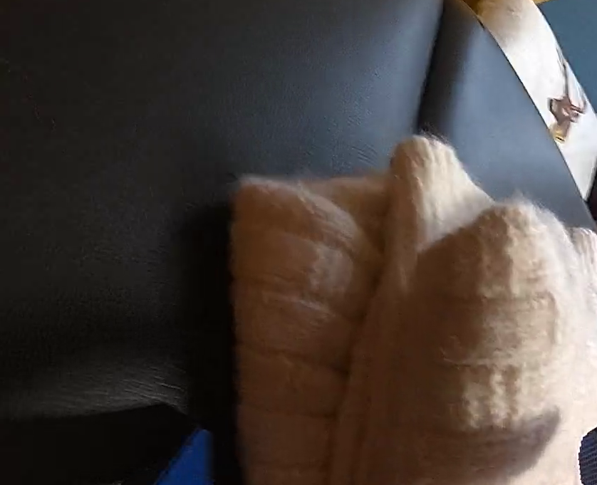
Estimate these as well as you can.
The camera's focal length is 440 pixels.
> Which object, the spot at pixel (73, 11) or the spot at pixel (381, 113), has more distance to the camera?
spot at pixel (381, 113)
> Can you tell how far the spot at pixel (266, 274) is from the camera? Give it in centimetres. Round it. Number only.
12
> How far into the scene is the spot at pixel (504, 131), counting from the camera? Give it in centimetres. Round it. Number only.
34
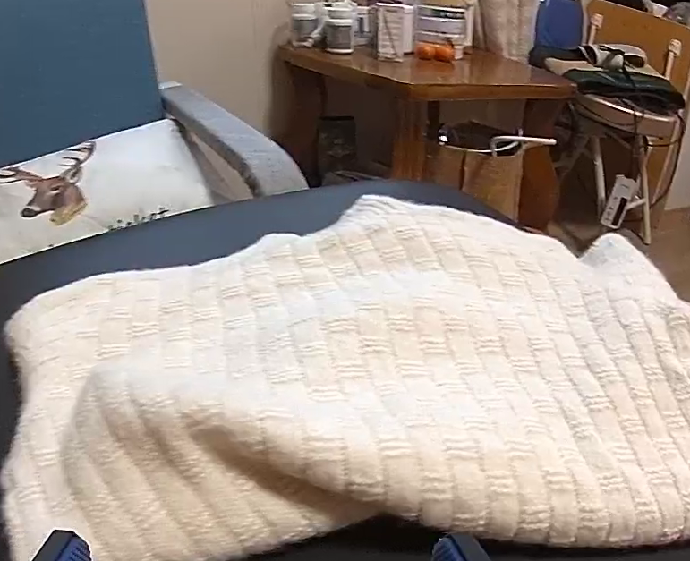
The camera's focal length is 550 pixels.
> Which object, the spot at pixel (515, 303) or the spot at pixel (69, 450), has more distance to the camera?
spot at pixel (515, 303)
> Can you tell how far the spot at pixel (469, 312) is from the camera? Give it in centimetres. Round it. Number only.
36
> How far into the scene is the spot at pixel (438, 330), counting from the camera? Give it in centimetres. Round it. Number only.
34
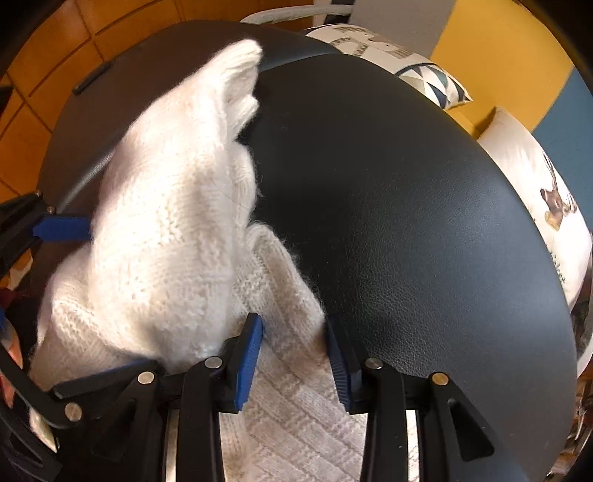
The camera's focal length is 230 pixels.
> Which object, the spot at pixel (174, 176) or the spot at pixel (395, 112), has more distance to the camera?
spot at pixel (395, 112)
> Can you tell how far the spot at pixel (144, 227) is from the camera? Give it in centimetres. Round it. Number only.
10
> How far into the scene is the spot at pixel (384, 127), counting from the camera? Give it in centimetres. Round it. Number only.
17
